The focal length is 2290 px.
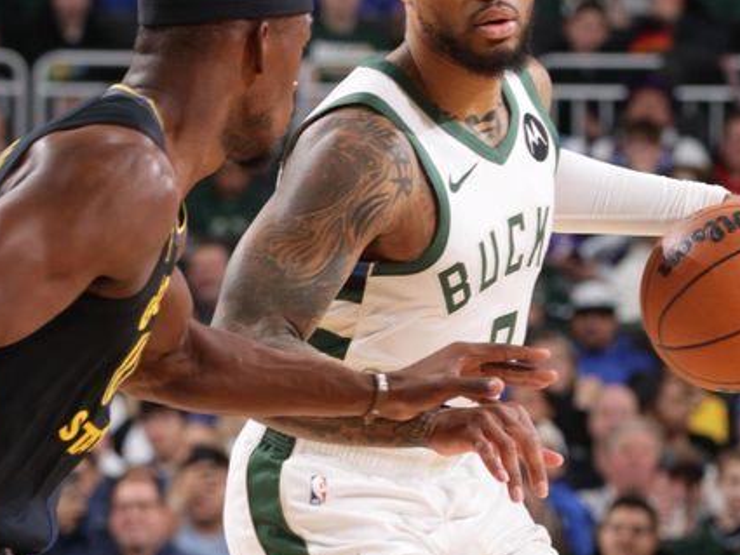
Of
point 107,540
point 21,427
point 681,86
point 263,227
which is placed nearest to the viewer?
point 21,427

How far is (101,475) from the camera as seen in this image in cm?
1029

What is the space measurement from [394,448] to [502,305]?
53cm

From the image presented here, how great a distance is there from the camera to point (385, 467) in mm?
5186

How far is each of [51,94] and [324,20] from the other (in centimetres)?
157

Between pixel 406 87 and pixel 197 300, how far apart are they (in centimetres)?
581

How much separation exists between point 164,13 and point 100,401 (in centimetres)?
74

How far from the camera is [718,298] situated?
5.49 meters

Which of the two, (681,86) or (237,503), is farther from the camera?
(681,86)

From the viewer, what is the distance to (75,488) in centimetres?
990

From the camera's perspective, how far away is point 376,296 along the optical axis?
5284mm

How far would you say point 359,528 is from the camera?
5125mm

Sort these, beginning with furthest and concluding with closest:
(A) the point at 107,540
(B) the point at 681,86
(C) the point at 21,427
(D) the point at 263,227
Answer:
1. (B) the point at 681,86
2. (A) the point at 107,540
3. (D) the point at 263,227
4. (C) the point at 21,427

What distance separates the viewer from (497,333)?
5390 millimetres

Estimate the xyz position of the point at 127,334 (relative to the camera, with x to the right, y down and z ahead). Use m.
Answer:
(-0.43, 0.10, 4.12)

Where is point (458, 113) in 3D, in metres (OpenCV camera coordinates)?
(0.21, -0.39, 5.45)

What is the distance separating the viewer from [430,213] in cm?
523

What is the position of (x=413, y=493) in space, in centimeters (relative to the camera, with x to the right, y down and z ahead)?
(10, 48, 517)

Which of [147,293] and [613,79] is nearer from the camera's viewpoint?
[147,293]

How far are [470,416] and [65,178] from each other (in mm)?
1205

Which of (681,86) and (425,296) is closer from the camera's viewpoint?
(425,296)

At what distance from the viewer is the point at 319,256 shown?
5023 millimetres

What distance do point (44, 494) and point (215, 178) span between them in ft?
25.7
